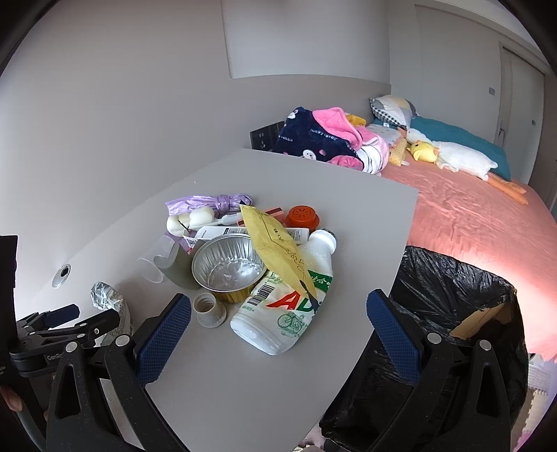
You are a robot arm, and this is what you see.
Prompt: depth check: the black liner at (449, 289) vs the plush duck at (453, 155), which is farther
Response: plush duck

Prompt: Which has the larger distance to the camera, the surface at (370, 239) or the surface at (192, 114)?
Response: surface at (192, 114)

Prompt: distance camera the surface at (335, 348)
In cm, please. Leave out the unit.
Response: 17.1

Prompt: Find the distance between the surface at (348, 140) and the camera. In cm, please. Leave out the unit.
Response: 56.3

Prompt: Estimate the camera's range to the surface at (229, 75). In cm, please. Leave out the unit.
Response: 45.5

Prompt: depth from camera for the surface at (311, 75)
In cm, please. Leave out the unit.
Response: 71.8

